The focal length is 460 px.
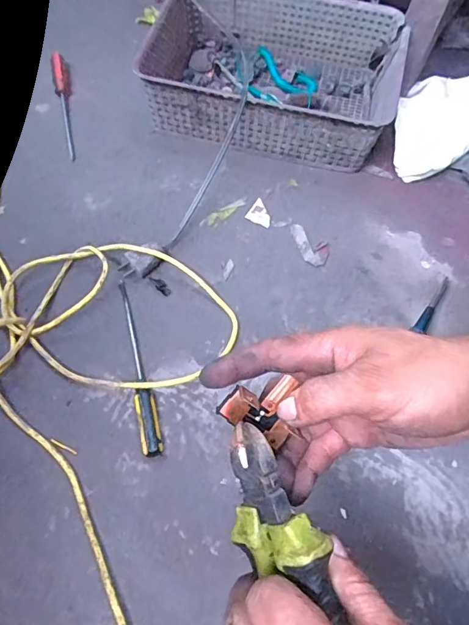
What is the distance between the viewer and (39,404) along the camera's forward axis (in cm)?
48.5

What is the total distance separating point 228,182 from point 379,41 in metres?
0.33

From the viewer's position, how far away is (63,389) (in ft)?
1.63

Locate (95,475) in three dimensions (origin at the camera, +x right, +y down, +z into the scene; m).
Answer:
(-0.135, 0.158, 0.448)

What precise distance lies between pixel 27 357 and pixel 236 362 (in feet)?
1.09

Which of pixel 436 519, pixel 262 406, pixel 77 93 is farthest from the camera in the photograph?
pixel 77 93

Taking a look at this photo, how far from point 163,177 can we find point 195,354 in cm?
28.0

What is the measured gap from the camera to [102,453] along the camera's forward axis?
46.0 cm

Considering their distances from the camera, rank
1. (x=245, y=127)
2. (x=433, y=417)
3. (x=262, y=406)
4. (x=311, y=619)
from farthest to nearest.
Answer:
1. (x=245, y=127)
2. (x=262, y=406)
3. (x=433, y=417)
4. (x=311, y=619)

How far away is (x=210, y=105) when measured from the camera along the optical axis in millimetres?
613

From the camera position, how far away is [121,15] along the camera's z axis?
32.96 inches

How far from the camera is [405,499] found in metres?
0.45

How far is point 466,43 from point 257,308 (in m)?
0.64

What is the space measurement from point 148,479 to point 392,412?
29.5 cm

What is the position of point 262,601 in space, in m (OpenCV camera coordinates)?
(0.013, 0.131, 0.209)

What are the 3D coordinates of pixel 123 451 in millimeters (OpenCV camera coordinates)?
(-111, 139, 462)

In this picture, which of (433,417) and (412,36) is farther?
(412,36)

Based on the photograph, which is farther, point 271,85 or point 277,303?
point 271,85

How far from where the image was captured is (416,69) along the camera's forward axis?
697 millimetres

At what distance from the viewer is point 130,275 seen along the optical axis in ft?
1.83

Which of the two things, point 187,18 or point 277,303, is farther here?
point 187,18

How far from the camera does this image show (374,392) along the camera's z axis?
0.23m

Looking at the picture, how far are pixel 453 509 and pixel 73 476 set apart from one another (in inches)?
14.63
